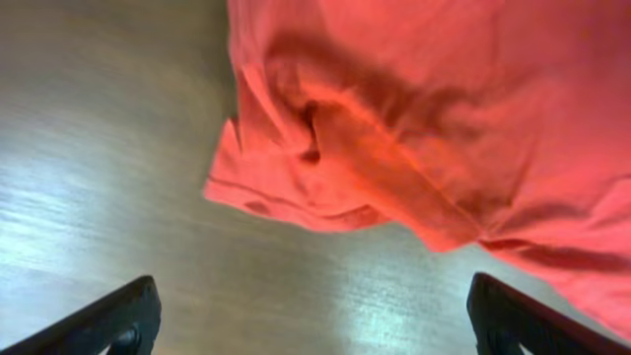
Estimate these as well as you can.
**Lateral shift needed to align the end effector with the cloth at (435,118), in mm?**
About 79 mm to the right.

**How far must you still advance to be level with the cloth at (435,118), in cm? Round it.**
The cloth at (435,118): 14 cm.

